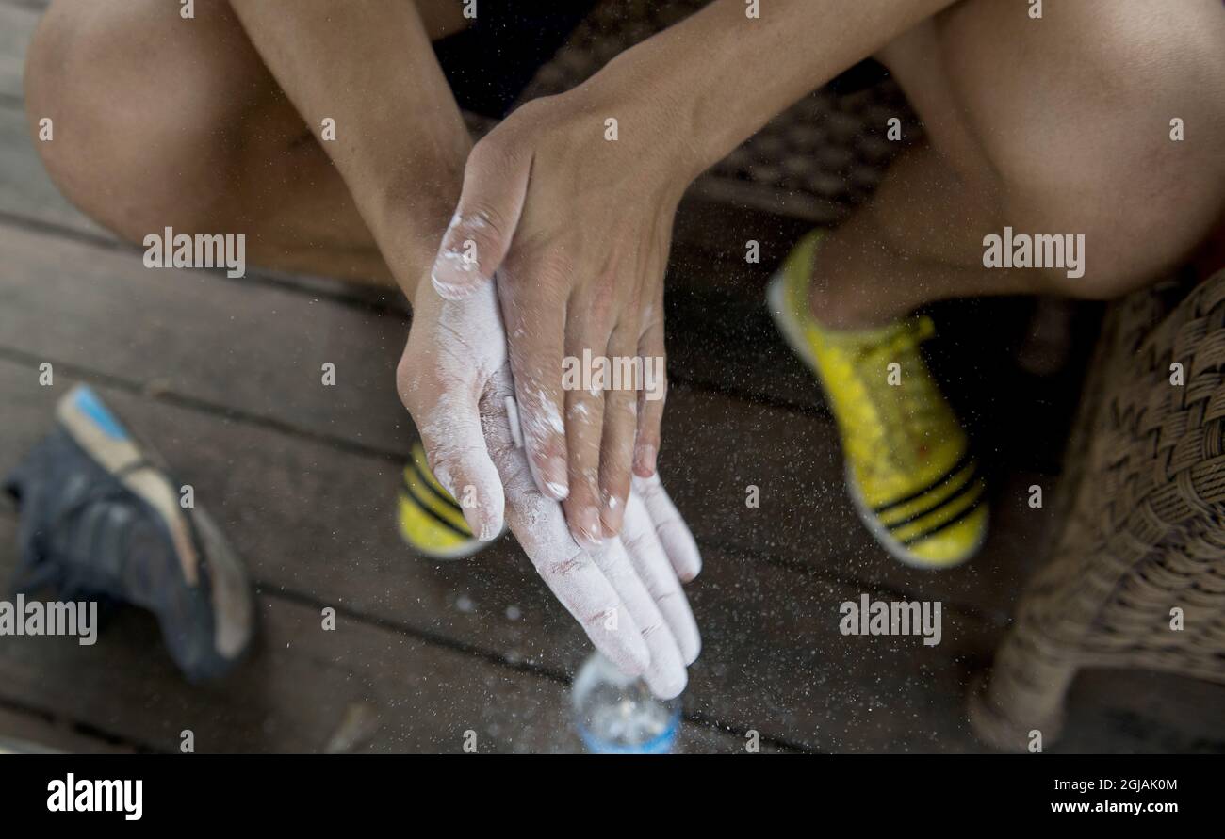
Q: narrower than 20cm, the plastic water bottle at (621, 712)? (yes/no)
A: Yes.
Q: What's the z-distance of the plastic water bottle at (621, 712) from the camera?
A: It's about 85.6cm away.
